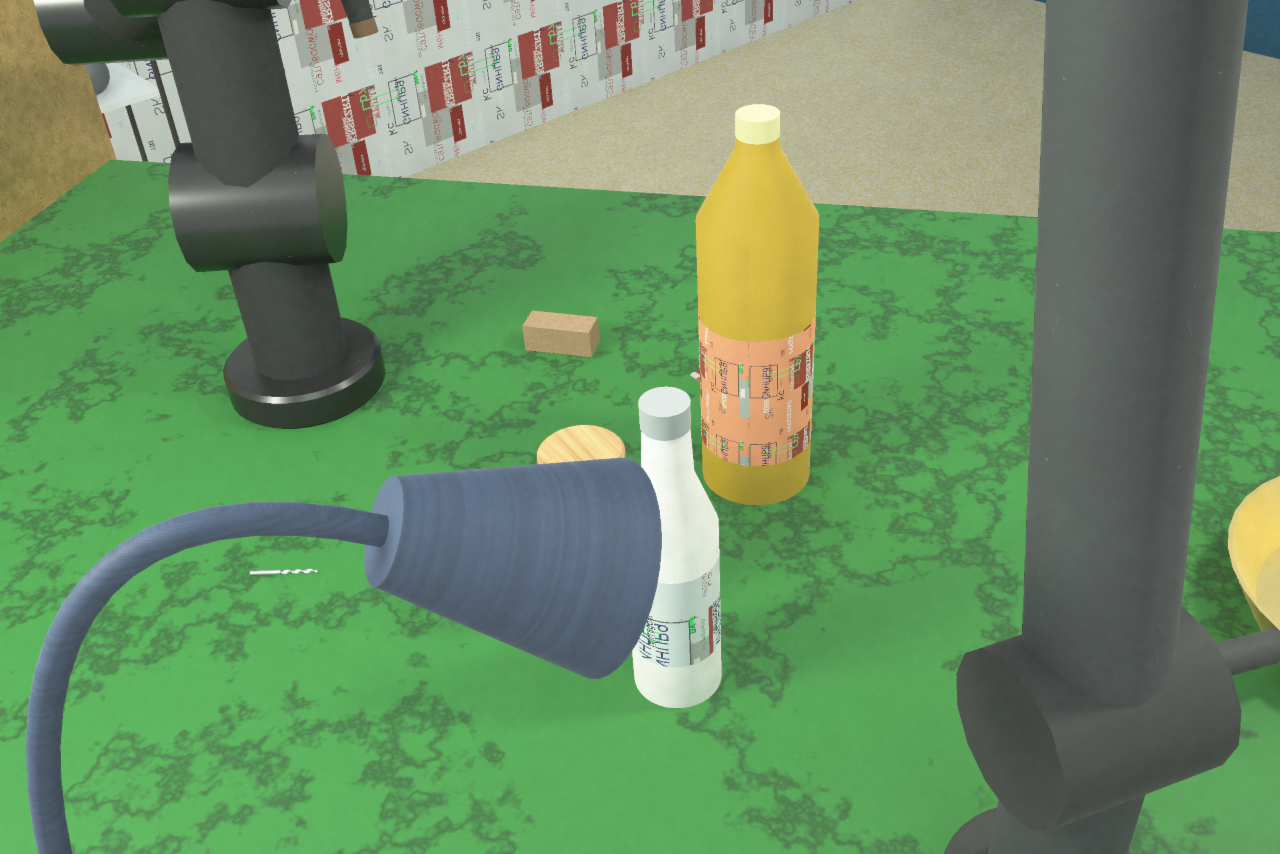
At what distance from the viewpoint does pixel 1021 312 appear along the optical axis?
3.929ft

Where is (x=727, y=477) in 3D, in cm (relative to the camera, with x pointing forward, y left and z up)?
(98.4, -6.9, -4.0)

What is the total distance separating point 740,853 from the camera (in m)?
0.738

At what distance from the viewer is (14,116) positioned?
1432mm

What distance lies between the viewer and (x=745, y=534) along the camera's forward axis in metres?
0.963

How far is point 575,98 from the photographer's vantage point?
12.094 ft

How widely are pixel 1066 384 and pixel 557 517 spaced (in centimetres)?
20.7

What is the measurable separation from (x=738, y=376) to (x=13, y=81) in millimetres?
1007

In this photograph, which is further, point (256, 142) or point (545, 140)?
point (545, 140)

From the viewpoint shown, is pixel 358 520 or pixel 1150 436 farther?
pixel 1150 436

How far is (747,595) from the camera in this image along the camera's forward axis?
91.0 cm

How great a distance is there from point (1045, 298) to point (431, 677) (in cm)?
53.5

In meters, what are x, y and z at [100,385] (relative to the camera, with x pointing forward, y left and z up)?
(1.179, 0.513, 0.039)

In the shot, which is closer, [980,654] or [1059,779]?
[1059,779]

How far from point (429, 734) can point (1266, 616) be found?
1.816 ft

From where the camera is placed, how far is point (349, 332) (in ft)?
3.825

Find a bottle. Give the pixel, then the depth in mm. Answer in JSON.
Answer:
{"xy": [757, 318], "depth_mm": 886}

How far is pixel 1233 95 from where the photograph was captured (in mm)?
434
